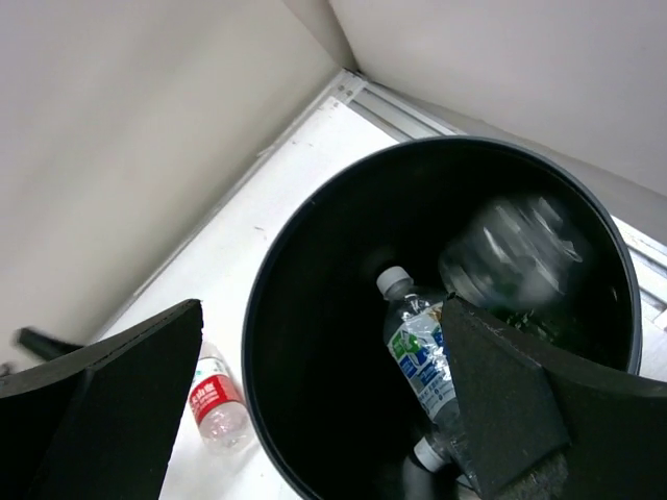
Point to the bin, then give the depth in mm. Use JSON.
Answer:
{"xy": [313, 313], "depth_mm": 328}

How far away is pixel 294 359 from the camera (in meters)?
0.302

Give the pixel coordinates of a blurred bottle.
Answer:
(511, 255)

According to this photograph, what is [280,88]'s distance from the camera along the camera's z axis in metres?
0.765

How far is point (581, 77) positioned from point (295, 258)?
0.308 meters

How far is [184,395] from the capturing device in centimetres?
13.2

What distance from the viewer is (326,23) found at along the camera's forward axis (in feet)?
2.409

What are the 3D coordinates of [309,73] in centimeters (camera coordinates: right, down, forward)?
(-5.0, -34.0, 77.7)

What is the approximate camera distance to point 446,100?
0.602 metres

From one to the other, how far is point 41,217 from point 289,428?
2.171 feet

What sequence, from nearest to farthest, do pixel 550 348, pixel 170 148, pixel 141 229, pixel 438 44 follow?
pixel 550 348 < pixel 438 44 < pixel 170 148 < pixel 141 229

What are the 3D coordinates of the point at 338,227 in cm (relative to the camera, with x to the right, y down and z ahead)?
(0.2, -1.9, 31.5)

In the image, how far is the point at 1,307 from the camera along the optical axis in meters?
0.749

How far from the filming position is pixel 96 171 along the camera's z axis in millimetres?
689

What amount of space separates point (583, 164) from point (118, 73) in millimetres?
653

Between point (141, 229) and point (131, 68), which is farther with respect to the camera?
point (141, 229)

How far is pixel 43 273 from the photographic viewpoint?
0.750 meters

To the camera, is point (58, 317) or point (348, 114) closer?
point (348, 114)

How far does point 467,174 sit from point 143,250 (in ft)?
2.390
